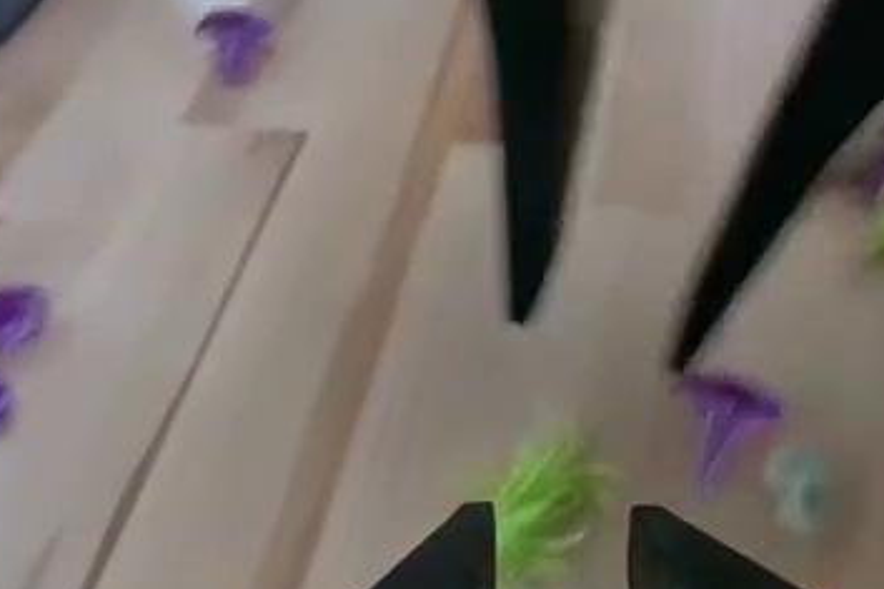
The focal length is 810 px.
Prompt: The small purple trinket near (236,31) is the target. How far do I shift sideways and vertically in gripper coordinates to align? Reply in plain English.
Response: To center the small purple trinket near (236,31) on the tool axis, the gripper moves 9.4 centimetres to the left and 7.8 centimetres up.

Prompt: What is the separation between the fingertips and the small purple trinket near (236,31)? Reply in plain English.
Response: The small purple trinket near (236,31) lies roughly 22.6 centimetres from the fingertips.

